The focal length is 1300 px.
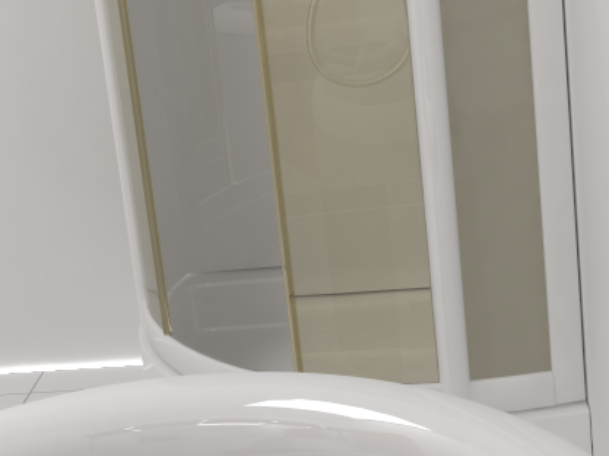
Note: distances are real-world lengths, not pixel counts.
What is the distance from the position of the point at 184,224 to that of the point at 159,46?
45 cm

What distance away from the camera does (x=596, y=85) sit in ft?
6.15

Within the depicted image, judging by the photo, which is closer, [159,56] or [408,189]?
[408,189]

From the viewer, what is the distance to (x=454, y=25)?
2.15 m

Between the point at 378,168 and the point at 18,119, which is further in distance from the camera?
the point at 18,119

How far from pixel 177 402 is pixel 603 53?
0.75m

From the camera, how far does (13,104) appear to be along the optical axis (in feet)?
10.4

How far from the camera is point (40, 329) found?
3.35 metres

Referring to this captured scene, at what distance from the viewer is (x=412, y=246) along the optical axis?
2262 millimetres

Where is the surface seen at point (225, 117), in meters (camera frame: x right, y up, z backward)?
(-0.19, 0.27, -3.12)

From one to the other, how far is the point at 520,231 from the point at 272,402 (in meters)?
0.86

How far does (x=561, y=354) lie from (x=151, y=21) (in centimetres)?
130

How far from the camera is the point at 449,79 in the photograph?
217 centimetres

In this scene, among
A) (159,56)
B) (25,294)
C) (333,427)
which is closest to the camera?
(333,427)

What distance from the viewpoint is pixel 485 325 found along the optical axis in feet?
7.55

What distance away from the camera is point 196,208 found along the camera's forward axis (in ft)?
10.5

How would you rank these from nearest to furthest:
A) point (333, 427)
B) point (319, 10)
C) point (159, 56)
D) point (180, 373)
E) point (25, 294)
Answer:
1. point (333, 427)
2. point (319, 10)
3. point (180, 373)
4. point (159, 56)
5. point (25, 294)

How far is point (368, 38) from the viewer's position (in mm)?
2160

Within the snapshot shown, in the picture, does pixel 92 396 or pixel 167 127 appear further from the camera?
pixel 167 127

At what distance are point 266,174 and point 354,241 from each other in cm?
91

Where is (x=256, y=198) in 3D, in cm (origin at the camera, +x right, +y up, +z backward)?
(-12, 7, -317)

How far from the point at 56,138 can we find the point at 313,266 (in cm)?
112

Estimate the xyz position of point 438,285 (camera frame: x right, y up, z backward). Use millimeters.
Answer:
(230, -98, -2257)
